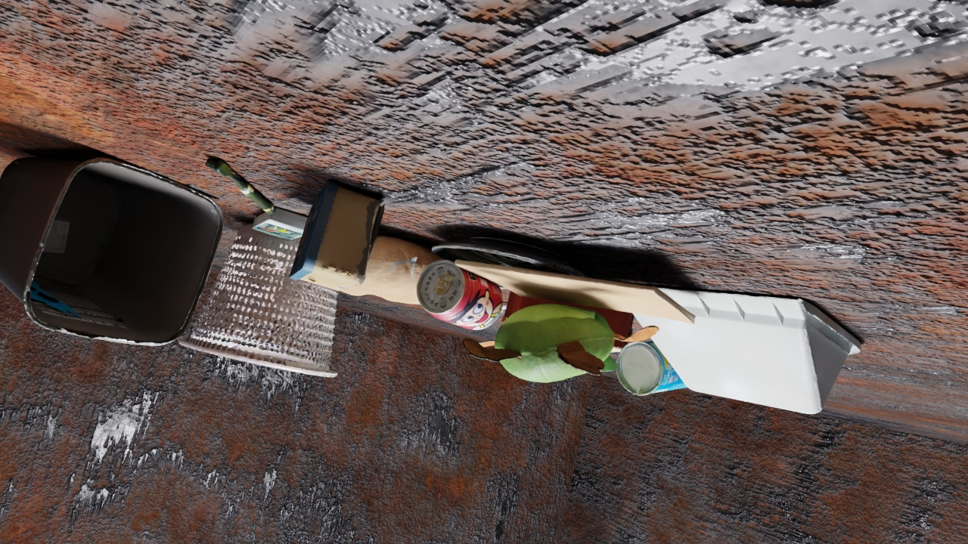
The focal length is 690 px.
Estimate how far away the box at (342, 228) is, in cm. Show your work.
Edges: (351, 186), (324, 286)
True size across the view ≈ 10.2 cm
Size in pixels = sqrt((351 - 324)^2 + (286 - 186)^2) = 104 px
Distance = focal length * true size / size in pixels = 690 * 10.2 / 104 = 67.7 cm
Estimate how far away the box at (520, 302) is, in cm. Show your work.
Edges: (506, 305), (632, 332)
True size across the view ≈ 17.6 cm
Size in pixels = sqrt((632 - 506)^2 + (332 - 305)^2) = 129 px
Distance = focal length * true size / size in pixels = 690 * 17.6 / 129 = 94.1 cm
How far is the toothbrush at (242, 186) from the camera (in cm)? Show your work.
Edges: (208, 157), (274, 210)
True size across the view ≈ 8.9 cm
Size in pixels = sqrt((274 - 208)^2 + (210 - 157)^2) = 85 px
Distance = focal length * true size / size in pixels = 690 * 8.9 / 85 = 72.2 cm
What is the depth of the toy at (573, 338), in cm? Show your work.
Edges: (465, 340), (644, 340)
True size across the view ≈ 20.5 cm
Size in pixels = 644 - 465 = 179 px
Distance = focal length * true size / size in pixels = 690 * 20.5 / 179 = 79.0 cm
